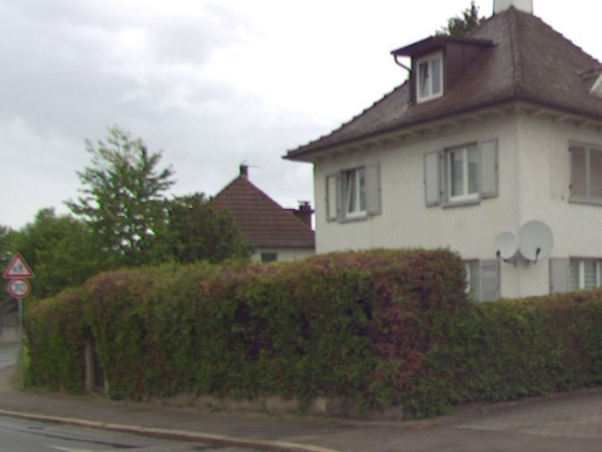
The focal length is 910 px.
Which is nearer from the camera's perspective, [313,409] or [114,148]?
[313,409]

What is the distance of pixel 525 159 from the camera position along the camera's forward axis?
20.2 meters

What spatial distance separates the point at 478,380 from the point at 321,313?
9.07 ft

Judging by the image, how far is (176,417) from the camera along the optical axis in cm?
1799

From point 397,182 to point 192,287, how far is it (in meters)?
7.60

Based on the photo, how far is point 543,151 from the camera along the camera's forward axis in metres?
20.4

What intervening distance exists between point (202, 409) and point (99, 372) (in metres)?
6.63

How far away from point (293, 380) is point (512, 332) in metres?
3.84

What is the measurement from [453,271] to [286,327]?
10.1 ft

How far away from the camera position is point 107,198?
110ft

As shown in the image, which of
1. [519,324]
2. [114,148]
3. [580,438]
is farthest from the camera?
[114,148]

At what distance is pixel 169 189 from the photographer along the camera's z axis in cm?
3386

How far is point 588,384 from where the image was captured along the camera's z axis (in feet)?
54.2

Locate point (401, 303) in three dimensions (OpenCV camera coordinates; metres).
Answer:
(1.48, 1.10, 13.59)

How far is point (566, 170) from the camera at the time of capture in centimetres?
2079

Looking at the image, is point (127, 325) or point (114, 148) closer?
point (127, 325)

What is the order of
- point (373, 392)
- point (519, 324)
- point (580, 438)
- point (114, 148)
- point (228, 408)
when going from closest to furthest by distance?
point (580, 438) < point (373, 392) < point (519, 324) < point (228, 408) < point (114, 148)

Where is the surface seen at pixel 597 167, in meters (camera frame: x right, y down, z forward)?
(7.08, -1.45, 21.39)

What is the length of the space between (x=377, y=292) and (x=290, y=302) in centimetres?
190

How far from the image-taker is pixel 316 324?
15.0 meters

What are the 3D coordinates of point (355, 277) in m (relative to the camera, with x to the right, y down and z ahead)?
(0.83, 0.75, 14.14)

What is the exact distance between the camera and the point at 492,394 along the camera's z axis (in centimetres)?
1482

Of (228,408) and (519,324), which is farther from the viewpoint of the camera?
(228,408)
